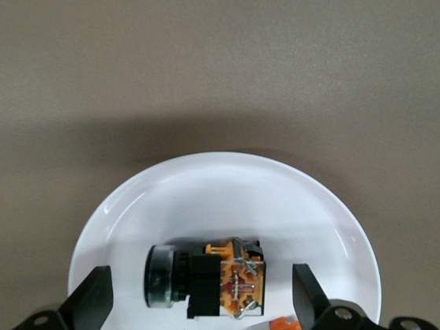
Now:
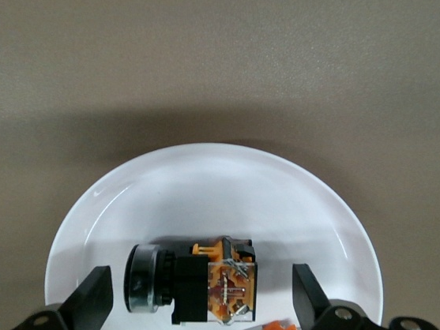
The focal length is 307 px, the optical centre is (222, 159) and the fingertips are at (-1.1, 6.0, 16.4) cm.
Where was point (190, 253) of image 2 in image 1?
[204, 253]
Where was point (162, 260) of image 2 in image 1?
[177, 259]
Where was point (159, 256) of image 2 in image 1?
[175, 256]
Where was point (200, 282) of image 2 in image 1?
[212, 280]
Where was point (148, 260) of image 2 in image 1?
[166, 259]
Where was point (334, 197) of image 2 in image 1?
[336, 201]
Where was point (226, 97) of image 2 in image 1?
[236, 109]
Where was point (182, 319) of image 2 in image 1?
[196, 313]
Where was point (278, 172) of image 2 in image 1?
[283, 178]
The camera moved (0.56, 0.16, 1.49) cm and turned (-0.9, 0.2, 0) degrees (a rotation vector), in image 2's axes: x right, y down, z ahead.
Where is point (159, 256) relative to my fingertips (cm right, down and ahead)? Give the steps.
In image 1: (175, 256)
Lens distortion: small
With the camera's turn undone = (175, 256) rotated by (0.9, -0.2, 0) degrees = (174, 251)
Disparity in x = 174 - 159 = 15 px
Pixels from centre = 174 - 222 = -48 px
Depth = (focal length * move right - pixels from centre * move ahead) / disparity = (307 * 0.56 - (-48) * 1.49) / 15 = (171.92 - (-71.52)) / 15 = 243.44 / 15 = 16.2 cm
Right of the camera = (x - centre x) * depth / focal length = (159 - 222) * 16.2 / 307 = -3.3 cm
Down from the camera = (y - centre y) * depth / focal length = (256 - 159) * 16.2 / 307 = 5.1 cm
From the fingertips = (right, down, depth) - fingertips = (-3.3, 5.1, 16.2) - (-1.1, 6.0, 16.4) = (-2.2, -0.9, -0.2) cm
Would the fingertips close on that exact spot? maybe
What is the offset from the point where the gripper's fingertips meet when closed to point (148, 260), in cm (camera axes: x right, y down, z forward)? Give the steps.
In image 1: (166, 259)
Lens distortion: small
With the camera's turn undone = (166, 259) rotated by (0.9, -0.2, 0) degrees = (165, 254)
Disparity in x = 165 - 148 = 17 px
Pixels from centre = 165 - 222 = -57 px
Depth = (focal length * move right - pixels from centre * move ahead) / disparity = (307 * 0.56 - (-57) * 1.49) / 17 = (171.92 - (-84.93)) / 17 = 256.85 / 17 = 15.1 cm
Right of the camera = (x - centre x) * depth / focal length = (148 - 222) * 15.1 / 307 = -3.6 cm
Down from the camera = (y - centre y) * depth / focal length = (260 - 159) * 15.1 / 307 = 5.0 cm
From the fingertips = (right, down, depth) - fingertips = (-3.6, 5.0, 15.1) - (-1.1, 6.0, 16.4) = (-2.5, -1.0, -1.3) cm
Would the fingertips close on that exact spot? maybe
